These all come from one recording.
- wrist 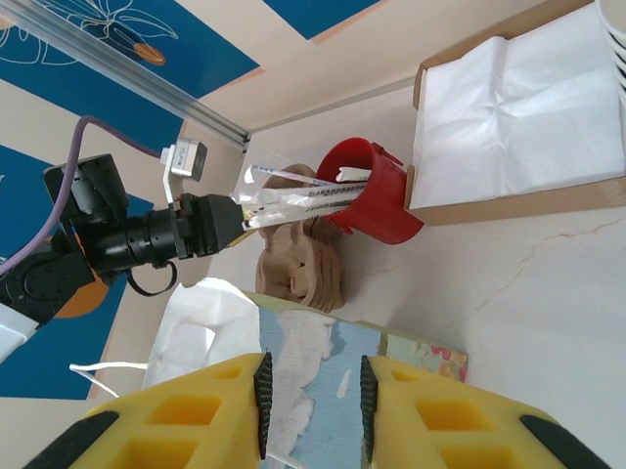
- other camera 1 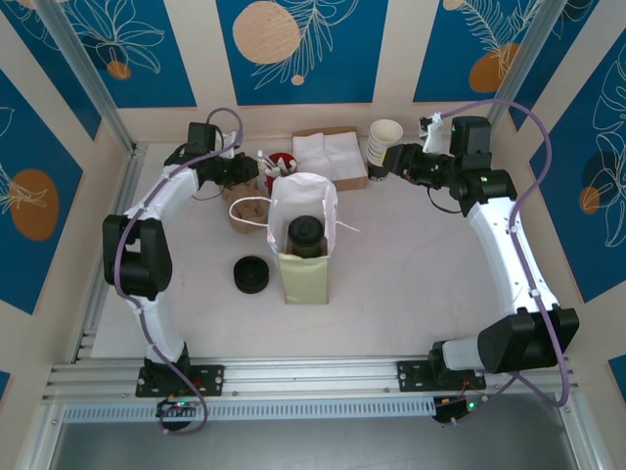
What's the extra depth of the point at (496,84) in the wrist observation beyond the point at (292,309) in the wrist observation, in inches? 6.7 in
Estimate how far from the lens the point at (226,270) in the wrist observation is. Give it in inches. 30.6 in
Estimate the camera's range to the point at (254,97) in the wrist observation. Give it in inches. 30.7 in
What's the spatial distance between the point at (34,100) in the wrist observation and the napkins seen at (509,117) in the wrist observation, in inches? 30.3 in
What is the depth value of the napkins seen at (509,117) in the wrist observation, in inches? 15.3 in
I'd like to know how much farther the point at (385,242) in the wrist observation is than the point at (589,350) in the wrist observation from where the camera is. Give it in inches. 7.3 in
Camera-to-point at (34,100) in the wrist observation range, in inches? 26.9 in
